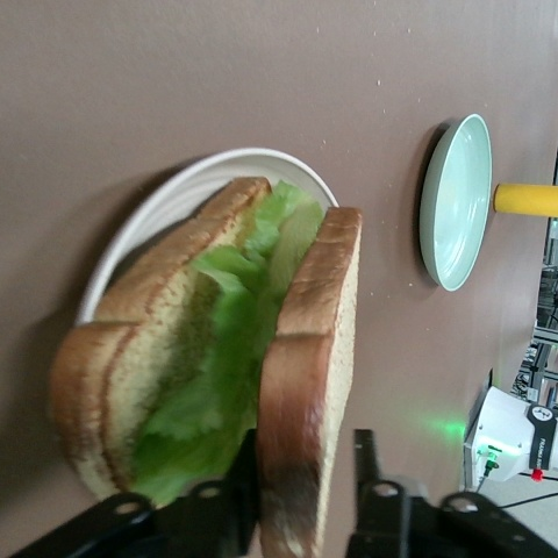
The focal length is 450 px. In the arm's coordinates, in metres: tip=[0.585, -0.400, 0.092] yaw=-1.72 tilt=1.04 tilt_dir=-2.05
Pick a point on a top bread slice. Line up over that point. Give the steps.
Top bread slice: at (309, 372)
Going straight down, the gripper lands at: (246, 425)
Offset right in the image ≈ -0.016 m, after correcting for the viewing angle (in raw pixels, the point is right of the landing spot)
Offset up in the image ≈ 0.049 m
Image right, in the arm's axes = (cos(yaw), sin(yaw)) = (cos(-1.72), sin(-1.72)) = (-0.149, -0.989)
Image up, in the arm's axes = (-sin(yaw), cos(yaw)) = (0.989, -0.149)
Move = offset right × image right + offset up × image up = -0.016 × (-0.149, -0.989) + 0.049 × (0.989, -0.149) = (0.051, 0.009) m
New position = tip + move = (0.585, -0.400) + (0.051, 0.009) = (0.636, -0.391) m
Distance to move = √(0.051² + 0.009²) = 0.052 m
Lined up already (within 0.02 m)? 0.052 ≥ 0.02, so no
